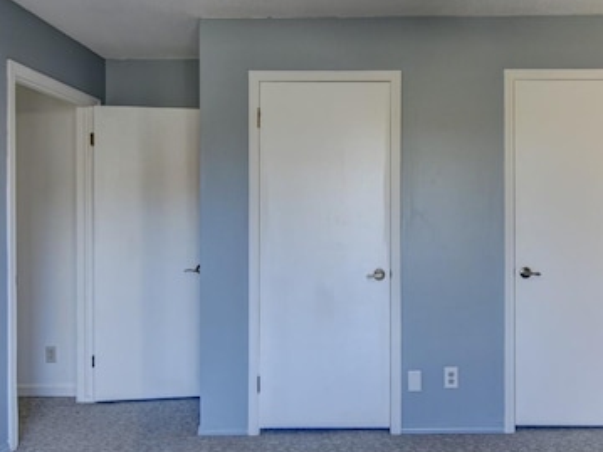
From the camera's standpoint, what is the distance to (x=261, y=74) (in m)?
3.00

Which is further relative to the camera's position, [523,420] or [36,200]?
[36,200]

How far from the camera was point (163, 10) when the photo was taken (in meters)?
3.01

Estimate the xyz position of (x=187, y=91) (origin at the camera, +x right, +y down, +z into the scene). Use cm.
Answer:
(-79, -97, 392)

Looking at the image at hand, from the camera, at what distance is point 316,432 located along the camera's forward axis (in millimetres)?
2951

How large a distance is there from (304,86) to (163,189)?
1.29 m

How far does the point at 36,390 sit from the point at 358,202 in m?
2.64

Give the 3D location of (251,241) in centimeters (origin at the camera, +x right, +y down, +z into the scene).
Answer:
(-26, 8, 301)

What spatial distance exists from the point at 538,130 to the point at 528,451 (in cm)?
173

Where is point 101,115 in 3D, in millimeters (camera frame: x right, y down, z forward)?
(-1277, -730, 3678)

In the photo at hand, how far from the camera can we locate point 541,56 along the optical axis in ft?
8.98

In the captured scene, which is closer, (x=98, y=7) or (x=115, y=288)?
(x=98, y=7)

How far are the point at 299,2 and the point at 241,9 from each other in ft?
1.12

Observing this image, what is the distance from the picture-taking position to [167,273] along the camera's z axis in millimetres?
3682

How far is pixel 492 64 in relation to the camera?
2785 mm

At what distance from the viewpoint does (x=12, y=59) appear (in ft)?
9.95

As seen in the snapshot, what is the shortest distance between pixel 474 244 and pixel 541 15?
4.41 feet

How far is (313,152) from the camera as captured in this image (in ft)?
9.72

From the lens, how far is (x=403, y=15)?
2.86 metres

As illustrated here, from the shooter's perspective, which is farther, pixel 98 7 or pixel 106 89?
pixel 106 89

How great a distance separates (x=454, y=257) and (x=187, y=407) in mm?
1968
